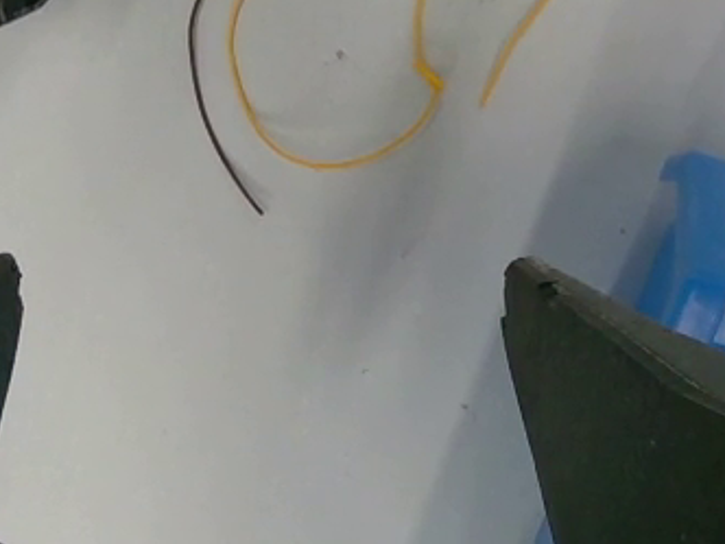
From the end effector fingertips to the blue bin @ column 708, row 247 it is 13.0 cm.
